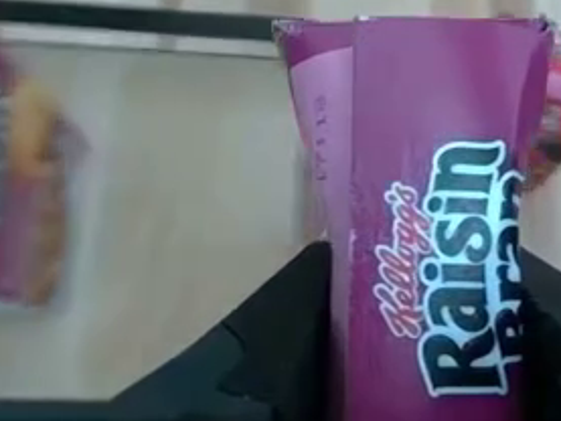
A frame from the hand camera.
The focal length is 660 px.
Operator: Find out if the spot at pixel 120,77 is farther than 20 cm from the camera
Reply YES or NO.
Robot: YES
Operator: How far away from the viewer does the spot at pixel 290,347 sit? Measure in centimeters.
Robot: Roughly 7.2 cm.
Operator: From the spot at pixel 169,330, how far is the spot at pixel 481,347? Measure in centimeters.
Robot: Just about 19.4 cm.
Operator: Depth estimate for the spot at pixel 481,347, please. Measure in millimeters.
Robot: Estimated at 77 mm.
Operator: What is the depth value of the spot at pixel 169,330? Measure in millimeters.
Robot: It's about 258 mm away.
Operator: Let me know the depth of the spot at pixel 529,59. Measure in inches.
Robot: I'd estimate 3.3 in.
